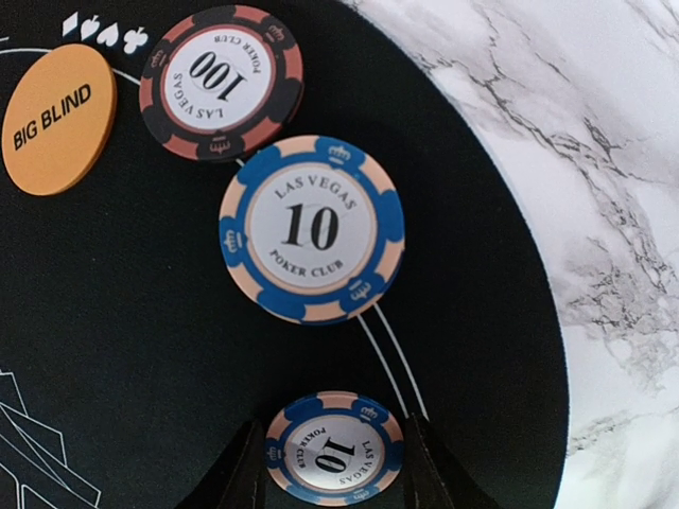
* **the orange big blind button near 58,119 depth:** 8 centimeters
* **the spot at pixel 64,119 depth estimate:** 8 centimeters
* **d(the orange big blind button near 58,119, the spot at pixel 517,406):** 16 centimeters
* **distance camera to the spot at pixel 307,148:** 8 centimeters
* **the spot at pixel 39,274 camera range:** 9 centimeters
* **viewer distance to the spot at pixel 305,120:** 9 centimeters
* **measured distance the spot at pixel 39,274 to the spot at pixel 602,173:** 18 centimeters
